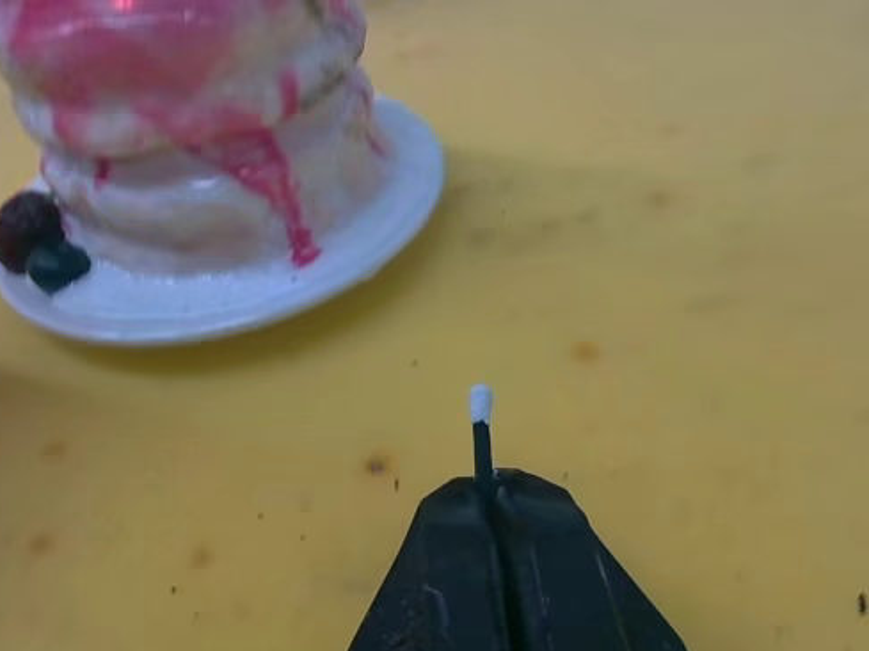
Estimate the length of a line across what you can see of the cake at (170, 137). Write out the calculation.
Physical size ~ 8.1 cm
Endpoints: (34, 137), (384, 137)
Size in the image = 384 - 34 = 350 px
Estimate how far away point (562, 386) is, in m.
0.14
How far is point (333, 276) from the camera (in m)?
0.16
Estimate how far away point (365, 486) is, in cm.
13.2
